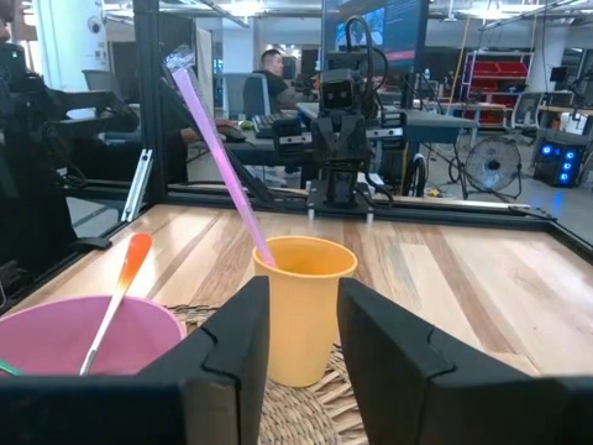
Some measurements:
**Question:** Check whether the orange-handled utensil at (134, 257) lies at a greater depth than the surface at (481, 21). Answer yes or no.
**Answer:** No.

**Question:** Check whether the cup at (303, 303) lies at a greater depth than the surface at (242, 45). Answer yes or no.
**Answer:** No.

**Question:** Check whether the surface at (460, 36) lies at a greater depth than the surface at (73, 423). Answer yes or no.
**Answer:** Yes.

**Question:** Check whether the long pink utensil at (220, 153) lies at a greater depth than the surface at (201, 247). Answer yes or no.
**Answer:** No.

